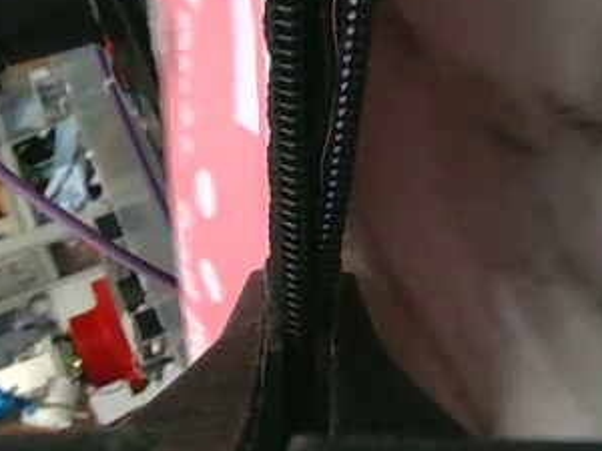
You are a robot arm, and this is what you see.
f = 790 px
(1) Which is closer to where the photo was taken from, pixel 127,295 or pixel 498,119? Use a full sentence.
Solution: Comparing pixel 127,295 and pixel 498,119, the smaller distance from the camera belongs to pixel 498,119.
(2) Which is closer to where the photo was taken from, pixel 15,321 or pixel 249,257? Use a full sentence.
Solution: Comparing pixel 15,321 and pixel 249,257, the smaller distance from the camera belongs to pixel 249,257.
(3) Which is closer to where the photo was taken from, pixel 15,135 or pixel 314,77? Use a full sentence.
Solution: Comparing pixel 15,135 and pixel 314,77, the smaller distance from the camera belongs to pixel 314,77.
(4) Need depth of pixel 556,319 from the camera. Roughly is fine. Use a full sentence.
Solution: From the viewpoint of this photo, pixel 556,319 is 0.15 m away.
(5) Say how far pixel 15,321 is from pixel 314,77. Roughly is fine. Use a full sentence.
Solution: The distance from pixel 15,321 to pixel 314,77 is 2.68 m.
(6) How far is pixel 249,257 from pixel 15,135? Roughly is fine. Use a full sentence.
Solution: Measured point to point, pixel 249,257 and pixel 15,135 are 2.21 m apart.
